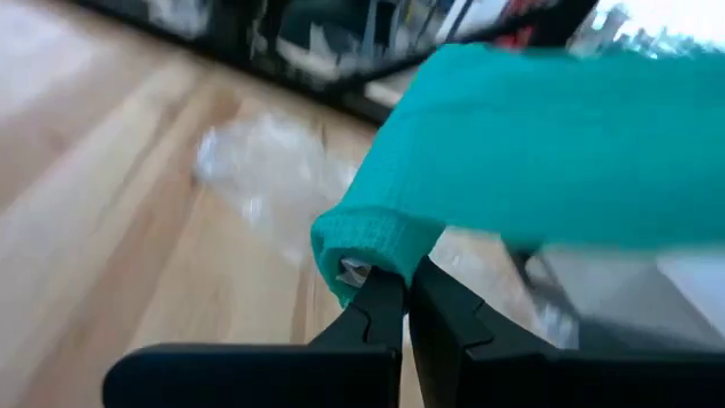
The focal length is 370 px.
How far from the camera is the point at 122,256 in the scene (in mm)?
215

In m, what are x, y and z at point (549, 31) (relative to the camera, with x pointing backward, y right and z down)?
(-0.460, 0.233, -0.214)

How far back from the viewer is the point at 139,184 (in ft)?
0.856

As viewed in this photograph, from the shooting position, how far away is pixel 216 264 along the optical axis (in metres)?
0.240

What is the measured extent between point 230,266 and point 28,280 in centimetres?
10.0

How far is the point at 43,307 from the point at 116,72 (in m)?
0.257

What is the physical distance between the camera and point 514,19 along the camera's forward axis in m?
0.458

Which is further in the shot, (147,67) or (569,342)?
(147,67)

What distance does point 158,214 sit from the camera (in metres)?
0.248

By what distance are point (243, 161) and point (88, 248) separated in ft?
0.485

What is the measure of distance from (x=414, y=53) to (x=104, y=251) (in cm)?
40.8

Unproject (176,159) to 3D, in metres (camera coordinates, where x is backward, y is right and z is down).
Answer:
(-0.297, -0.148, -0.035)

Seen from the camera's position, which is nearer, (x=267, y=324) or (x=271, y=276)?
(x=267, y=324)

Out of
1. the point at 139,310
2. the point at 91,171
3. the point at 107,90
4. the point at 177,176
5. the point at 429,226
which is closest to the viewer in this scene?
the point at 429,226

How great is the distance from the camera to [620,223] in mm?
100

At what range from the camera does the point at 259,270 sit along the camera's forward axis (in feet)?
0.826

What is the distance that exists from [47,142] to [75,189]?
0.162ft

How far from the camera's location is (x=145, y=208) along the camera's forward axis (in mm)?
248

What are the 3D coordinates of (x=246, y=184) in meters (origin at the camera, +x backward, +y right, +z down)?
(-0.312, -0.096, -0.016)

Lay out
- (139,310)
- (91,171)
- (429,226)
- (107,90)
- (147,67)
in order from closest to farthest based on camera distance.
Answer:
(429,226) → (139,310) → (91,171) → (107,90) → (147,67)

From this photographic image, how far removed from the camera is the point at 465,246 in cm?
39.1

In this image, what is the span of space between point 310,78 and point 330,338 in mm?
475

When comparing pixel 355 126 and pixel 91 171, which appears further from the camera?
pixel 355 126
